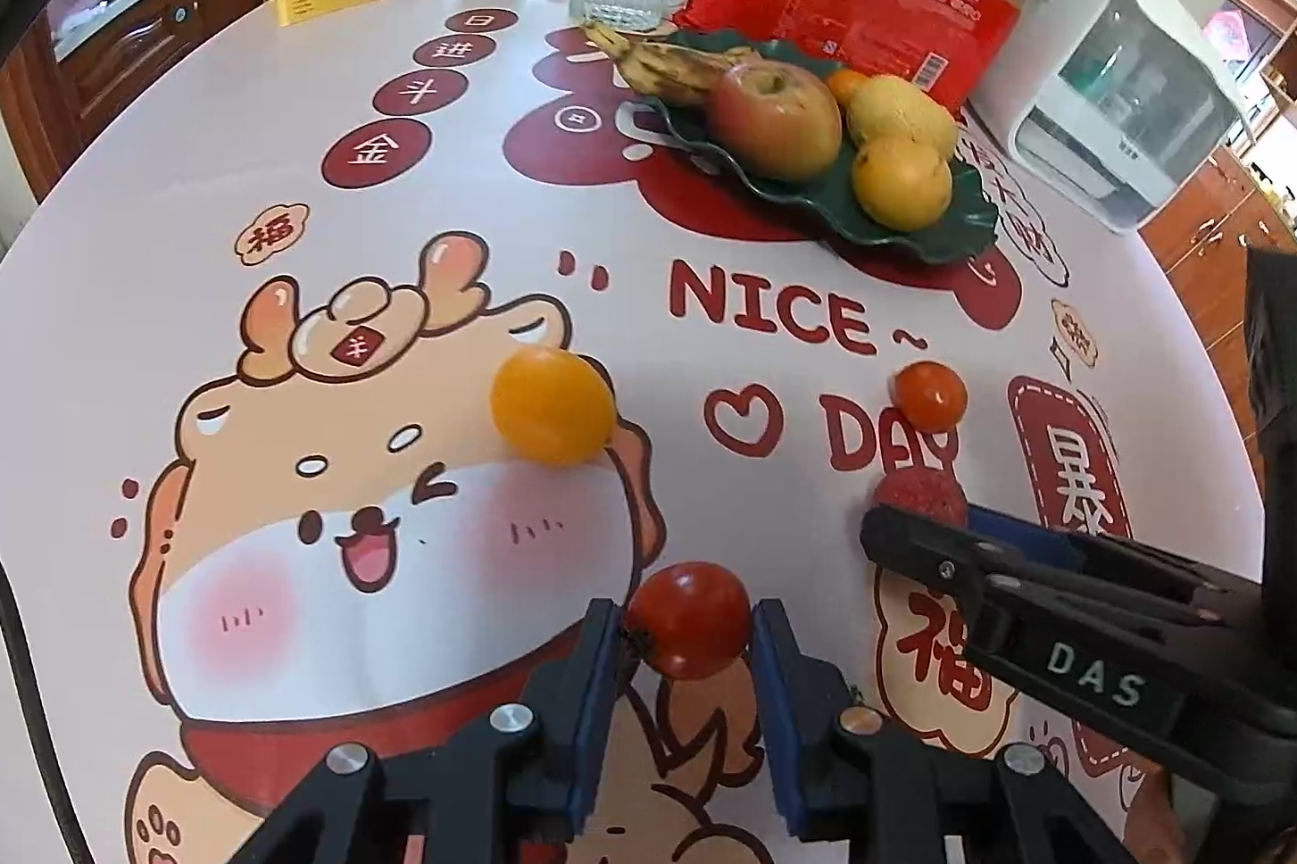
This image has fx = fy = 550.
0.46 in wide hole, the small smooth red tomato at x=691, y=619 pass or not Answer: Nope.
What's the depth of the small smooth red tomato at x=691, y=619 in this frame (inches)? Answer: It's roughly 4.5 in from the lens.
